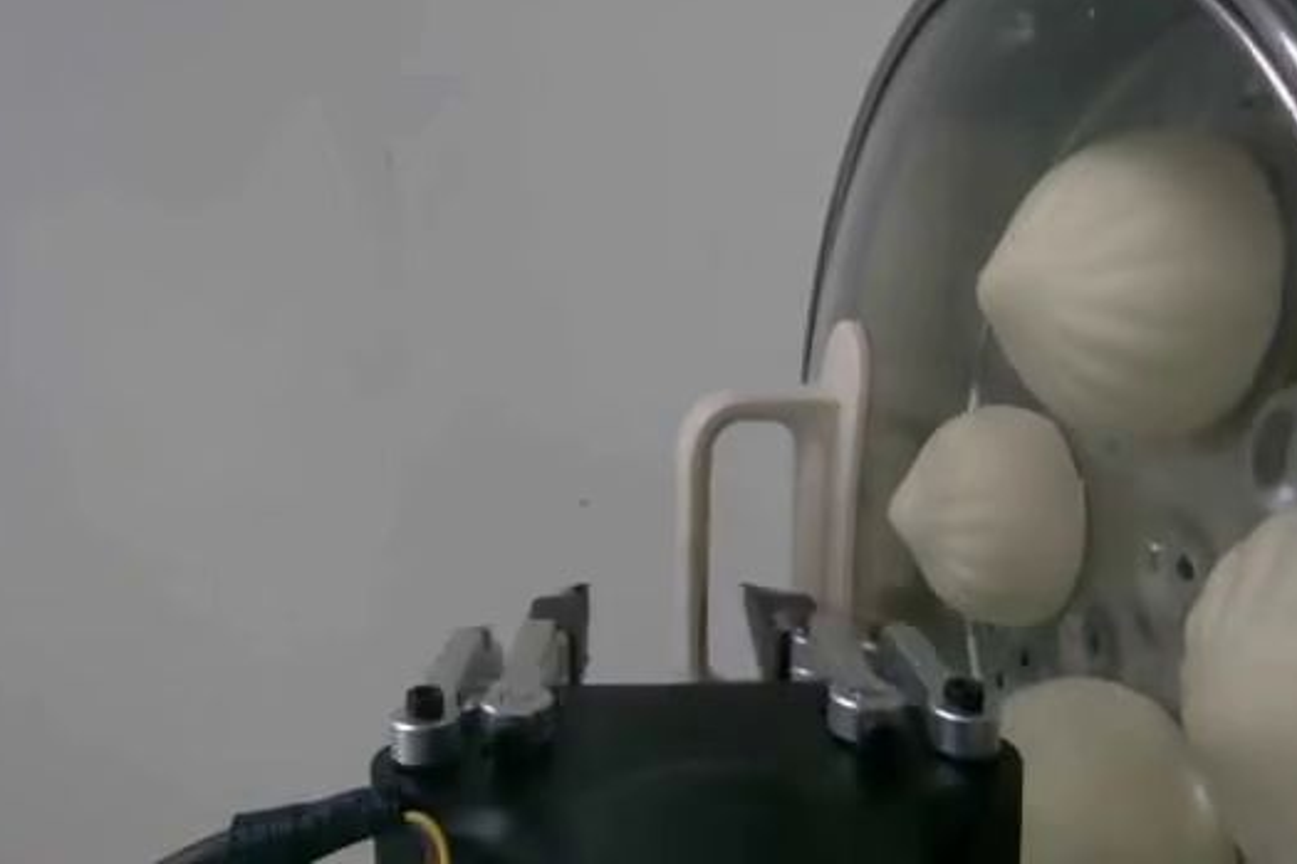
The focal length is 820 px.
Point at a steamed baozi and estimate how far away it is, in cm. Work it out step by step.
Position in the image: (991, 503)
Edges: (944, 424), (1054, 612)
Apparent size = √((1054 − 944)² + (612 − 424)²) = 218 px
Physical size ≈ 7.1 cm
Depth = focal length × physical size ÷ apparent size = 820 × 7.1 ÷ 218 = 26.7 cm
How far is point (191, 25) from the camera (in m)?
0.531
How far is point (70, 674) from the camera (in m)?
0.574
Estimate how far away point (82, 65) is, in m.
0.534
